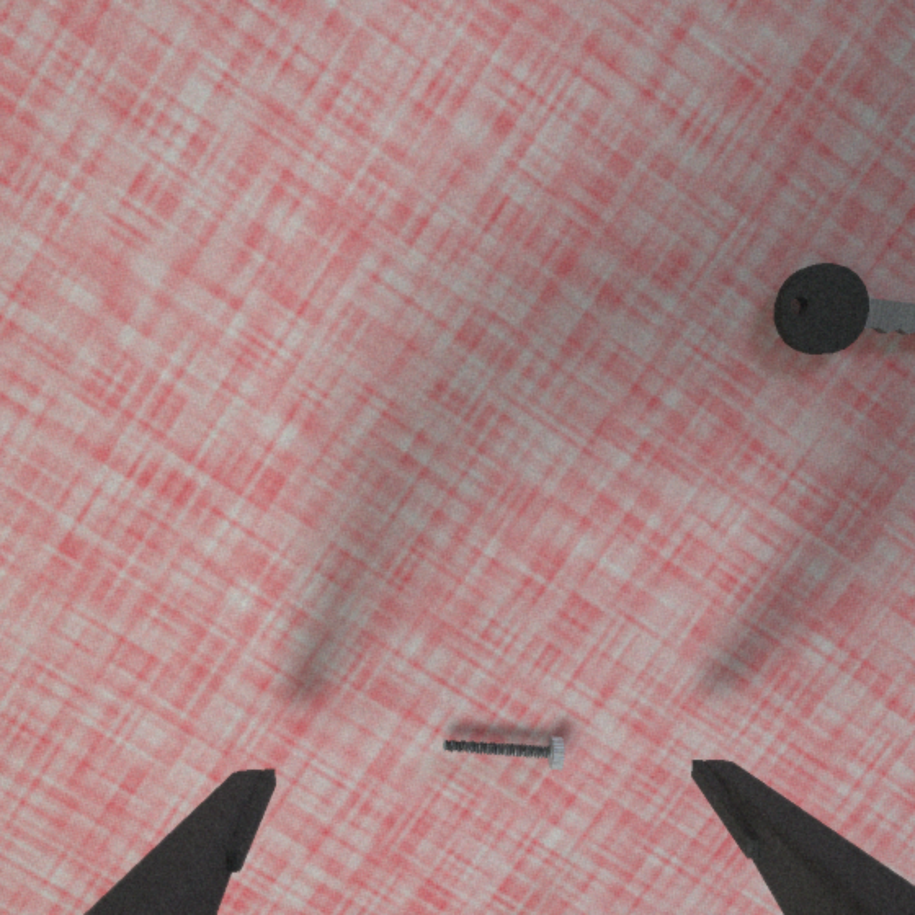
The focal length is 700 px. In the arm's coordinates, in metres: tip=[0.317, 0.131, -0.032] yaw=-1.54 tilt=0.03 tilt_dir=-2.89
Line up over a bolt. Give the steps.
Bolt: at (513, 750)
Where the gripper would land: (480, 733)
Offset right in the picture ≈ 0.008 m
Offset up in the picture ≈ -0.001 m
Picture right, in the arm's axes = (cos(yaw), sin(yaw)) = (cos(-1.54), sin(-1.54)) = (0.031, -1.000)
Picture up, in the arm's axes = (-sin(yaw), cos(yaw)) = (1.000, 0.031)
Move = offset right × picture right + offset up × picture up = 0.008 × (0.031, -1.000) + (-0.001) × (1.000, 0.031) = (-0.001, -0.008) m
Goal = tip + move = (0.317, 0.131) + (-0.001, -0.008) = (0.316, 0.123) m
Length of the move = √((-0.001)² + (-0.008)²) = 0.008 m
Already lined up (within 0.02 m)? 0.008 < 0.02, so yes
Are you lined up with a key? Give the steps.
Key: at (834, 311)
Where the gripper would land: (480, 733)
Offset right in the picture ≈ 0.078 m
Offset up in the picture ≈ 0.098 m
Picture right, in the arm's axes = (cos(yaw), sin(yaw)) = (cos(-1.54), sin(-1.54)) = (0.031, -1.000)
Picture up, in the arm's axes = (-sin(yaw), cos(yaw)) = (1.000, 0.031)
Move = offset right × picture right + offset up × picture up = 0.078 × (0.031, -1.000) + 0.098 × (1.000, 0.031) = (0.100, -0.075) m
Goal = tip + move = (0.317, 0.131) + (0.100, -0.075) = (0.417, 0.056) m
Length of the move = √(0.100² + (-0.075)²) = 0.125 m
Lined up (within 0.02 m)? 0.125 ≥ 0.02, so no
